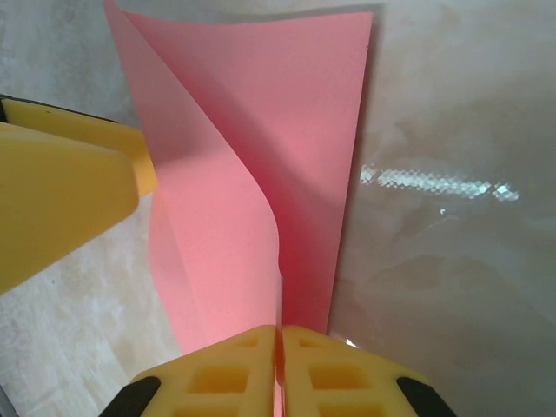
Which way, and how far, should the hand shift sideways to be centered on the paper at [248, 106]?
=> 10 millimetres to the left
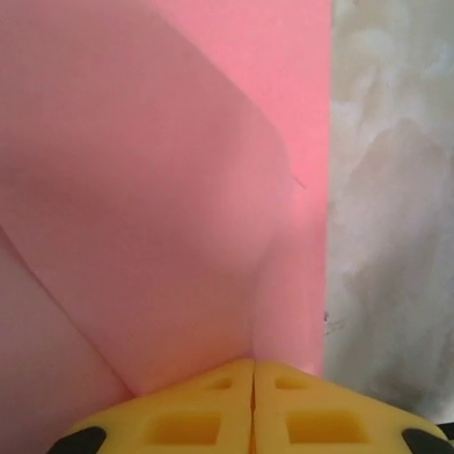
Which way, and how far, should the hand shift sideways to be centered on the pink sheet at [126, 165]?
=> 19 millimetres to the left
